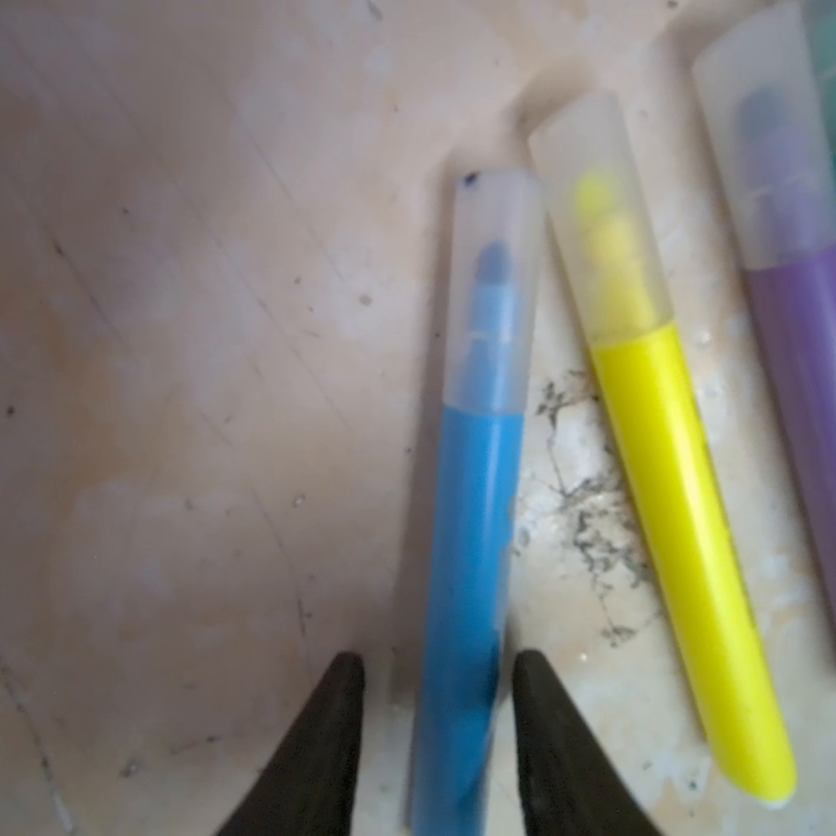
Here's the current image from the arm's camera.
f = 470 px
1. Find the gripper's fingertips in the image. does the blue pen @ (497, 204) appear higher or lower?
The blue pen @ (497, 204) is higher in the image.
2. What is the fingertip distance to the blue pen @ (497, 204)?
8.5 cm from the fingertips.
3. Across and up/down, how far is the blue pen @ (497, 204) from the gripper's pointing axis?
To line the gripper up with the blue pen @ (497, 204) in its own frame, it should move 1.0 cm to the right and 8.2 cm up.
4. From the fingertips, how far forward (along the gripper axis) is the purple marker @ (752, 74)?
Still 3.4 cm.
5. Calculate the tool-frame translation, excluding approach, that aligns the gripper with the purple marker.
The move is 5.4 cm to the right and 10.0 cm up.
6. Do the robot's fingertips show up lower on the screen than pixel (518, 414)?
Yes.
